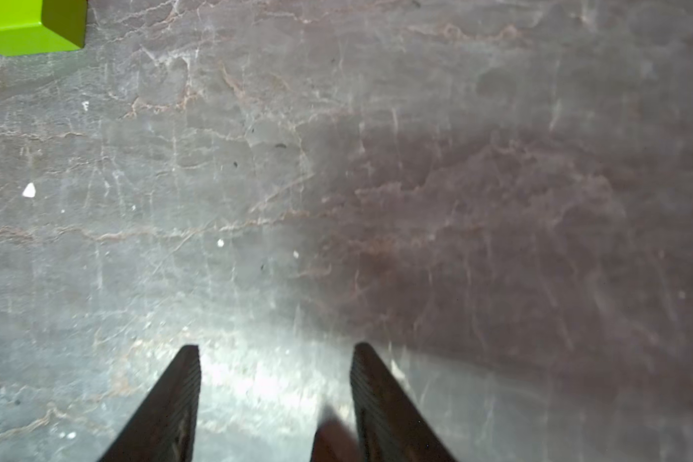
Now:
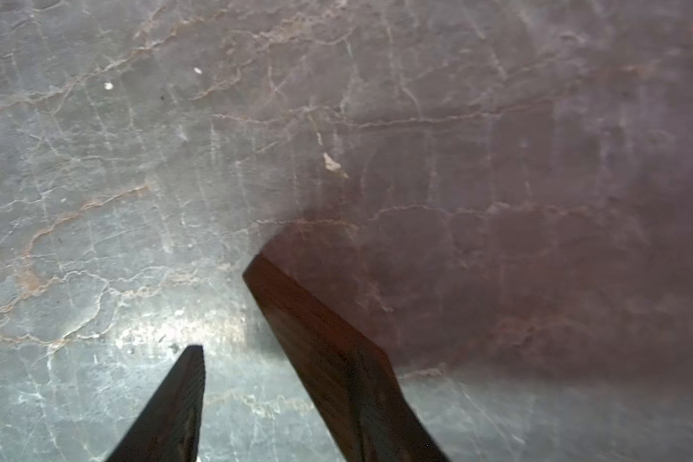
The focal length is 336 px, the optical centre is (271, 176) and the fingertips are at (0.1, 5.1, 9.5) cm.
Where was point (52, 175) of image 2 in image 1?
[159, 301]
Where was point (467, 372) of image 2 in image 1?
out of view
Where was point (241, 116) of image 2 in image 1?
[324, 304]
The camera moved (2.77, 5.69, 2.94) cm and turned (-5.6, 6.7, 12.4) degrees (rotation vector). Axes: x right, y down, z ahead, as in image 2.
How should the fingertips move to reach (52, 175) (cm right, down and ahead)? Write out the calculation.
In image 1: (159, 301)
Lens distortion: small, but non-square pixels can throw off triangulation
Depth ≈ 14.3 cm
Right of the camera = (x − centre x) × depth ÷ focal length = (52 − 271) × 14.3 ÷ 336 = -9.3 cm
Down from the camera = (y − centre y) × depth ÷ focal length = (175 − 176) × 14.3 ÷ 336 = 0.0 cm
Offset = (right, down, depth) − fingertips = (-9.3, 0.0, 14.3) − (0.1, 5.1, 9.5) = (-9.4, -5.1, 4.8) cm
Is that point where the fingertips would close? no
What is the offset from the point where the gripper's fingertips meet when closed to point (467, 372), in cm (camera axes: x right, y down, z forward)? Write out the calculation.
In image 1: out of view, so can't triangulate
Depth ≈ 12.2 cm
Right of the camera ≈ 7.1 cm
Down from the camera ≈ 6.7 cm
Offset = (right, down, depth) − fingertips = (7.1, 6.7, 12.2) − (0.1, 5.1, 9.5) = (7.0, 1.6, 2.7) cm
Is that point where the fingertips would close? no
